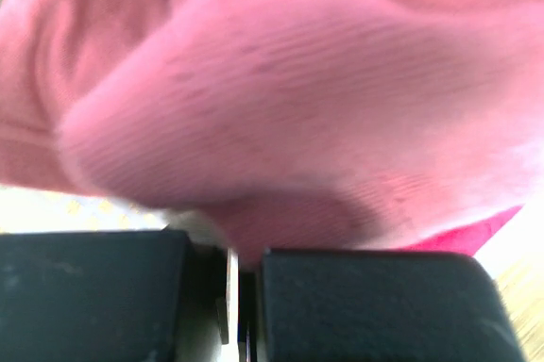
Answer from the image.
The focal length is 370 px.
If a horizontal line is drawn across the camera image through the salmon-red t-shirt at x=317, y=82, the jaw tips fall below it.
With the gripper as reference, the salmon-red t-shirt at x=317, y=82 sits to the right.
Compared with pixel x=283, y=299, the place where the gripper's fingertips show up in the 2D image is higher.
